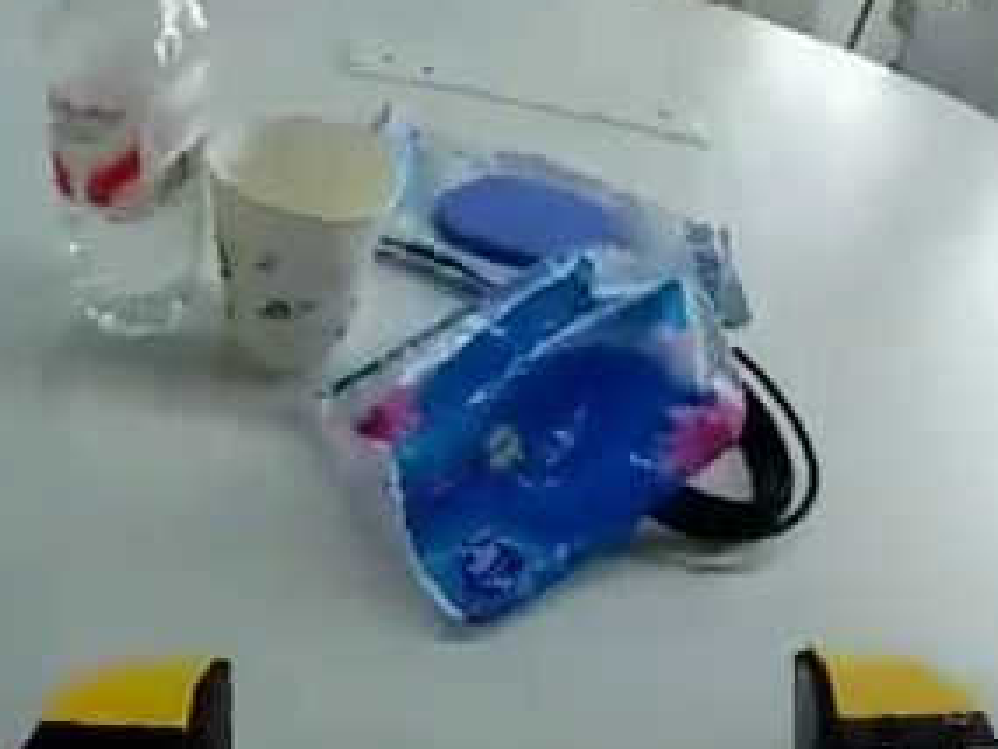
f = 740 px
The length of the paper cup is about 4 inches.
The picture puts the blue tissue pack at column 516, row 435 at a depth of 10 inches.
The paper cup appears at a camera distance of 10 inches.
